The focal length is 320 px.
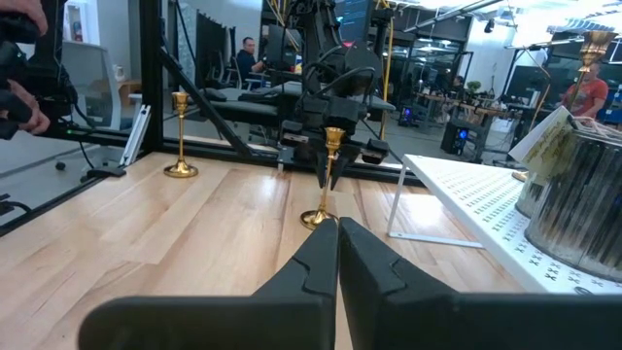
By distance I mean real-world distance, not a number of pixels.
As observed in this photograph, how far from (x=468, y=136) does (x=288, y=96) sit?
12.967 ft

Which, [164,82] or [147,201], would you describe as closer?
[147,201]

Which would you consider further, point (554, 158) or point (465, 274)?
point (465, 274)

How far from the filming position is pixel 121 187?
0.557 m

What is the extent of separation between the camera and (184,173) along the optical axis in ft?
2.090

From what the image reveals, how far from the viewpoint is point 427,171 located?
0.405m

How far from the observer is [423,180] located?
0.397 meters

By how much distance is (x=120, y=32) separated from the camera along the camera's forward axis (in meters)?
3.444

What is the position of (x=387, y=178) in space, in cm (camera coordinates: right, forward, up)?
(19.3, 78.3, -0.3)

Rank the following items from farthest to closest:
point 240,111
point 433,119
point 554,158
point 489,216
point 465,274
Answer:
point 433,119 → point 240,111 → point 465,274 → point 489,216 → point 554,158

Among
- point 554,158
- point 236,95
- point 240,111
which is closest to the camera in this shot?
point 554,158

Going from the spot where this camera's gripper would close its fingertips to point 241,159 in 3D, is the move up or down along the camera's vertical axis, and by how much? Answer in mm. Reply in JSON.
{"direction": "up", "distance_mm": 60}

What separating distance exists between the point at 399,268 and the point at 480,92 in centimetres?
511.3

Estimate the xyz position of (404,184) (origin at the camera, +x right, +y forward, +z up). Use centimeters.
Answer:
(23.4, 77.4, -1.7)

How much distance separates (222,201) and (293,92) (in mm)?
653

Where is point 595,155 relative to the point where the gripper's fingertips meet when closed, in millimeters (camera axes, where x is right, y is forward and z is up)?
(185, 105, 34)

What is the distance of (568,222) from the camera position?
226mm

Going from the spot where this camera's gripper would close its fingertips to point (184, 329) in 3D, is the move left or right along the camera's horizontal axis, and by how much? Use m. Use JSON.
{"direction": "left", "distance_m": 0.025}

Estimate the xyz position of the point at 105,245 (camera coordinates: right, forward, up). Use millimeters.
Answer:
(-255, 393, -86)

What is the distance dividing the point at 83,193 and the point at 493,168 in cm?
65.4

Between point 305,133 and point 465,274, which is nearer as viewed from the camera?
point 465,274

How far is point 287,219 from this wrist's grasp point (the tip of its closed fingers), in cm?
42.1

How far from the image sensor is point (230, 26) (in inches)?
157.74

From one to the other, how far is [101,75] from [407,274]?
3094 mm

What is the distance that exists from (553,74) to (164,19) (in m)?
4.845

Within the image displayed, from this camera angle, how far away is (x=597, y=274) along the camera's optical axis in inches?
8.50

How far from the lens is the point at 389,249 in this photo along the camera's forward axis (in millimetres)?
80
